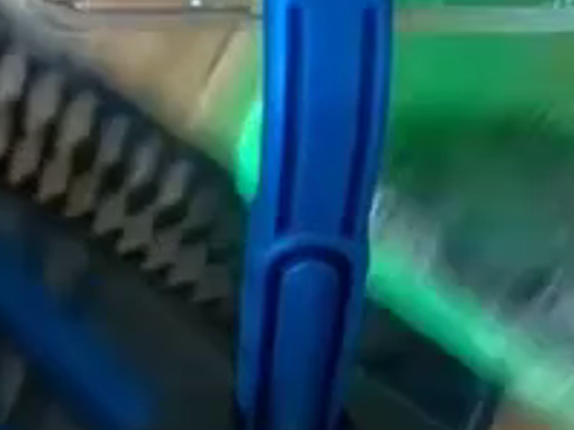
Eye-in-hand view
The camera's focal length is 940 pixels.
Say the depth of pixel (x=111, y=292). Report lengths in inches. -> about 7.9 in
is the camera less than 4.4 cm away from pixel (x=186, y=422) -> no
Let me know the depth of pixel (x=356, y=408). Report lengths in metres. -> about 0.092 m
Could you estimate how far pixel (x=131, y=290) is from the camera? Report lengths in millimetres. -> about 203 mm
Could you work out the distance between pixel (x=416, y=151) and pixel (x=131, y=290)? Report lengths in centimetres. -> about 7.2 cm
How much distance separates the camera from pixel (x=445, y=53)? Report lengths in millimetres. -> about 254 mm
